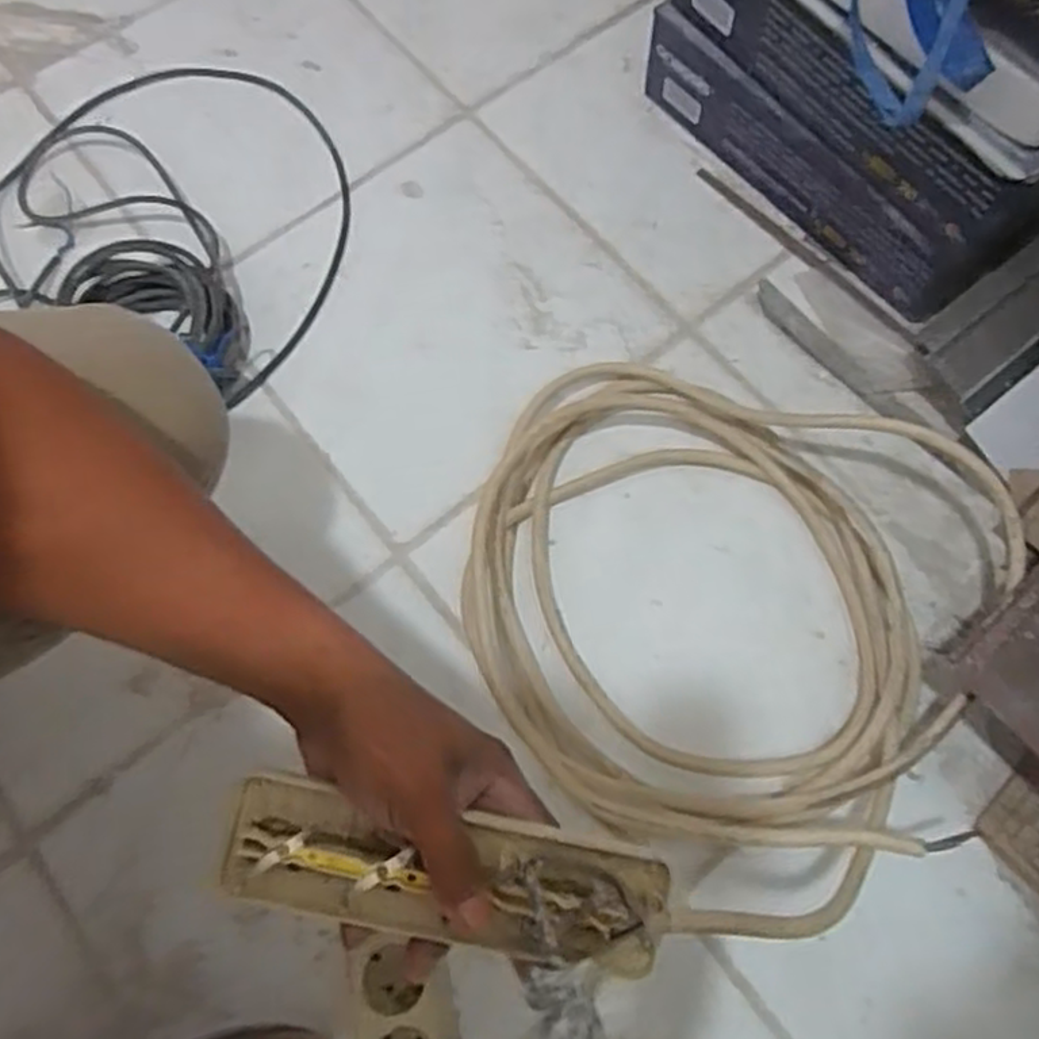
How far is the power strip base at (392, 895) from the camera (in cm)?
40.6
